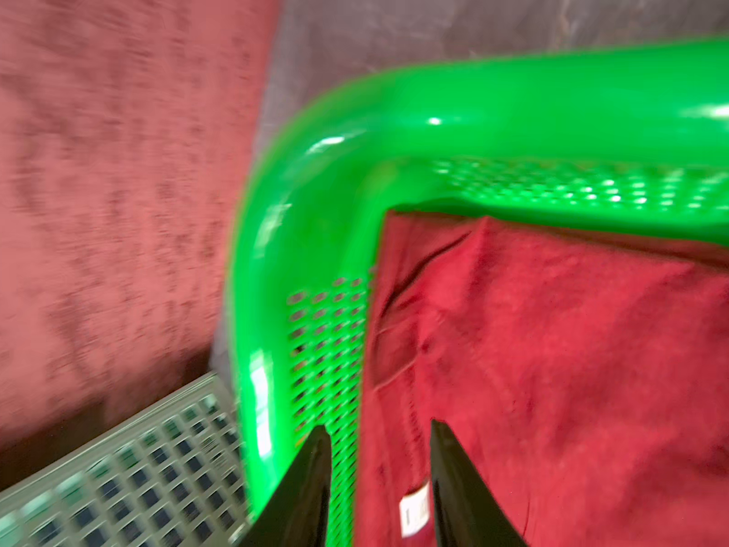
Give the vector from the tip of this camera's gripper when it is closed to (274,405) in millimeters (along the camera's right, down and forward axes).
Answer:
(-44, 6, 44)

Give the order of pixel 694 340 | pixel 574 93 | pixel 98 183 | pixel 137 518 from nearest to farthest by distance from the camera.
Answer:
pixel 574 93 → pixel 694 340 → pixel 98 183 → pixel 137 518

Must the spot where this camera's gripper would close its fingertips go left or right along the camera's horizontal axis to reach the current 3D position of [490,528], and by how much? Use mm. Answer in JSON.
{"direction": "right", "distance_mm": 20}

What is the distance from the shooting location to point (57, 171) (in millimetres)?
211

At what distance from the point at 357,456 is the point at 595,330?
0.513 ft

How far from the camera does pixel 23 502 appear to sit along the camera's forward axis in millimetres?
278

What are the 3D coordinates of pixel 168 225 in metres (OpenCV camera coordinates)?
(-0.182, -0.042, 0.292)

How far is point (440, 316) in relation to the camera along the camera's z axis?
0.167 metres

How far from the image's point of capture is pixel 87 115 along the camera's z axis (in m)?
0.205

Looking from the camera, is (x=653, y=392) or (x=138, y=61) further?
(x=138, y=61)

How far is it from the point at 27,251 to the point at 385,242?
25.6 centimetres

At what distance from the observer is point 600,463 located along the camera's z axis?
135 mm

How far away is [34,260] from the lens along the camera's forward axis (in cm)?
23.0

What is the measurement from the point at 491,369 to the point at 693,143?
4.84 inches

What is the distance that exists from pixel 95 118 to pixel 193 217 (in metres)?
0.107

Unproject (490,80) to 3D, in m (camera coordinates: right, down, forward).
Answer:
(0.029, -0.041, 0.069)

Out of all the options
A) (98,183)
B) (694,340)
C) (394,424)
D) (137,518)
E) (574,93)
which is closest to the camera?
(574,93)

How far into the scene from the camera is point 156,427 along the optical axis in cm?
35.5

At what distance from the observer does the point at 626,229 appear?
0.123m

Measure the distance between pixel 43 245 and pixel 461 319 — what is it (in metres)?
0.294

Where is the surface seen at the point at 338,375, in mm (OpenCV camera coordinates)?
(-14, 53, 174)

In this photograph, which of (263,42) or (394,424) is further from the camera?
(263,42)

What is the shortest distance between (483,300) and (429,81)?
107mm

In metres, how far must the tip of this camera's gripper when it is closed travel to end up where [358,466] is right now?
0.129

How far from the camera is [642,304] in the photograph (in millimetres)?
119

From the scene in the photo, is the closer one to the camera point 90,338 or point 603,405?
point 603,405

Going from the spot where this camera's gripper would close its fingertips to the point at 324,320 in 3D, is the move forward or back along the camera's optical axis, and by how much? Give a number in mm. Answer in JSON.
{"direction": "forward", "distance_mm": 60}
